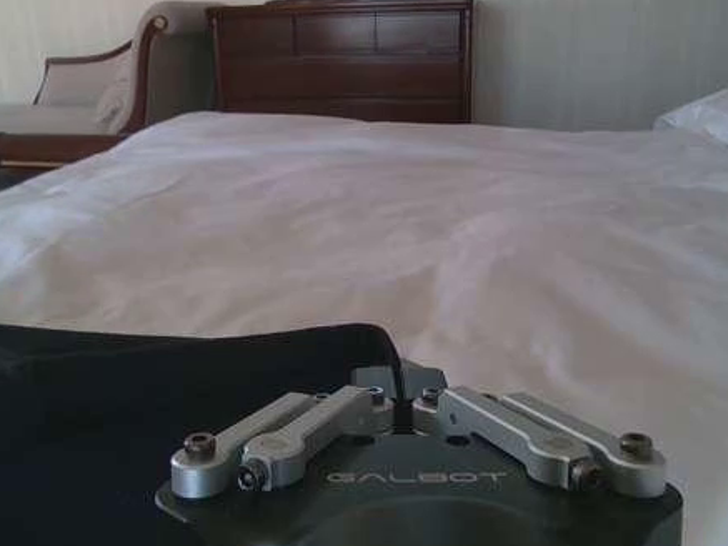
[request] 4 feet — is the point at (294, 170) closer than that to the camera? True or false?
[reply] true
[request] Which one is farther, camera-wise: the point at (373, 303) or the point at (189, 130)?
[reply] the point at (189, 130)
[request] Which is further off, the point at (612, 70) or the point at (4, 82)?
[reply] the point at (4, 82)
[request] I want to know how far the point at (224, 62) is from the camera.
[reply] 9.3 feet
[request] How far back from the lens is the point at (344, 40)?
[reply] 8.8 feet
[request] Tell me how far it is between the point at (344, 40) and the point at (224, 62).
[reply] 1.8 feet
